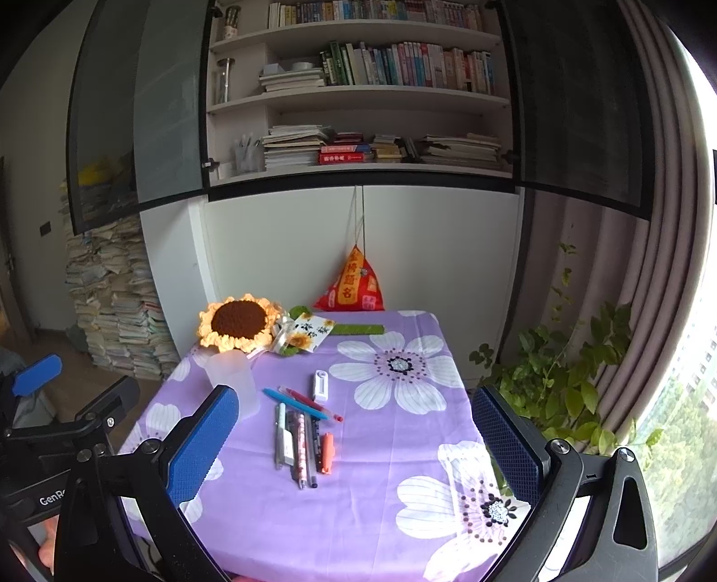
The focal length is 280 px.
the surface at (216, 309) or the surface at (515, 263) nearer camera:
the surface at (216, 309)
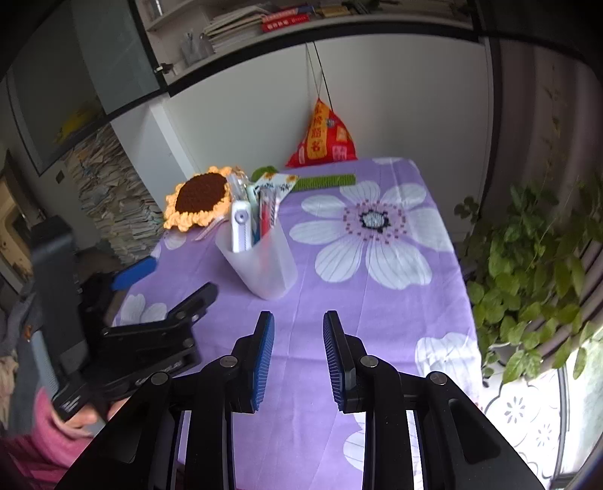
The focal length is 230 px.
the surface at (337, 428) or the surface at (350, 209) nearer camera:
the surface at (337, 428)
